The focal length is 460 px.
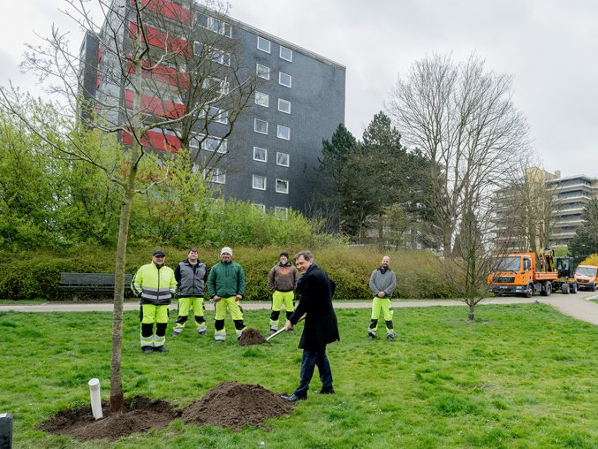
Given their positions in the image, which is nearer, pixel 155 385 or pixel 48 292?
pixel 155 385

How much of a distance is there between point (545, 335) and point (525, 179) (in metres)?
31.3

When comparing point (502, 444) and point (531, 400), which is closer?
point (502, 444)

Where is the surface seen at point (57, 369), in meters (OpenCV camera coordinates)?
(-3.74, 2.24, 7.14)

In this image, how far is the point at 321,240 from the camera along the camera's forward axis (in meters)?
25.2

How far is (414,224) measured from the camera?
3549 centimetres

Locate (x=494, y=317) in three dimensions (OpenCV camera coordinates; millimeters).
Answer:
(6619, 3160, 15795)

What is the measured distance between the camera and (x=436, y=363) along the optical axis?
8.27 metres

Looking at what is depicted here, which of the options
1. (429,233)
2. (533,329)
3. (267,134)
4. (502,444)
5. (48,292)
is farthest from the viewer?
(267,134)

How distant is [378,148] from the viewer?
3846 centimetres

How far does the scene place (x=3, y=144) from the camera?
55.8ft

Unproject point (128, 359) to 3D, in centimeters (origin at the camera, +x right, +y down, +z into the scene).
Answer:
(-295, 233, 797)

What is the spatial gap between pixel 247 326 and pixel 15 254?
9.93 meters

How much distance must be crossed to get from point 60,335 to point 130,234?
33.1 ft

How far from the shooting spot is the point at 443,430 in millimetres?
4898

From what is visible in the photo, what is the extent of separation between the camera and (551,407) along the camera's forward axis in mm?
5758

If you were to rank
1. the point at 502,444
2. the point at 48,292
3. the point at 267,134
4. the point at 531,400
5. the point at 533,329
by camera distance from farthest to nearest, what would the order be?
the point at 267,134 → the point at 48,292 → the point at 533,329 → the point at 531,400 → the point at 502,444

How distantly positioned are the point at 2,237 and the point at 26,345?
994cm

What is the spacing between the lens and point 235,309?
32.5 feet

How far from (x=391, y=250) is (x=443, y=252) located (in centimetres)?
335

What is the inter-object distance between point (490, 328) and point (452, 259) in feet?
13.3

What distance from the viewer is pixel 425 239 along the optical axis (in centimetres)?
3493
